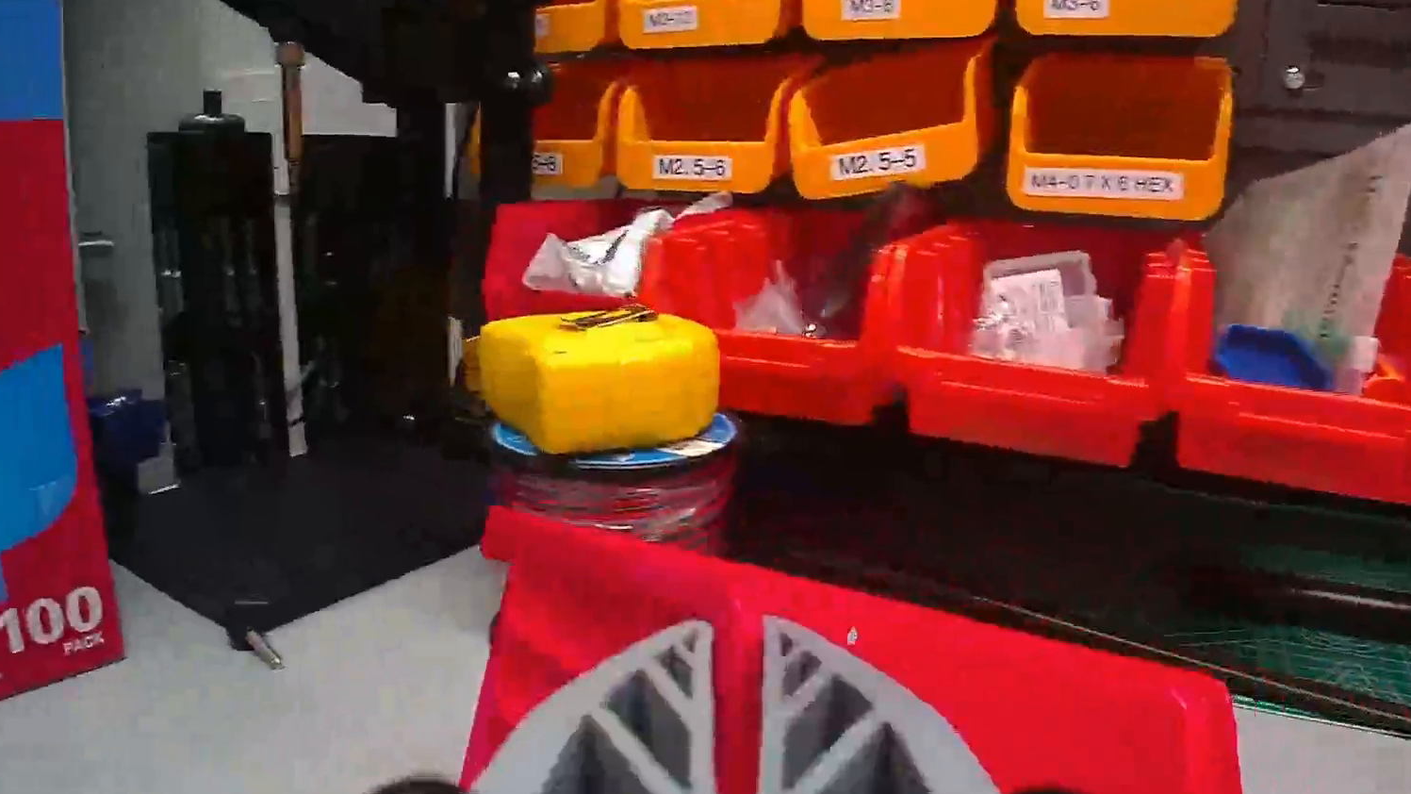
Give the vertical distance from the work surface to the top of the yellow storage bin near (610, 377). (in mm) 122
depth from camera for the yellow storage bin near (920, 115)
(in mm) 470
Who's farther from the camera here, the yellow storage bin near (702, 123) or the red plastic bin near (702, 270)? yellow storage bin
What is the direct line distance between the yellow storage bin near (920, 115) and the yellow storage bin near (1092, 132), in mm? 87
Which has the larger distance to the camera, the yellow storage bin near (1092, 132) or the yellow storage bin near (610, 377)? yellow storage bin near (1092, 132)
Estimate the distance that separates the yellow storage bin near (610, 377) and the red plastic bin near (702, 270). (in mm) 109
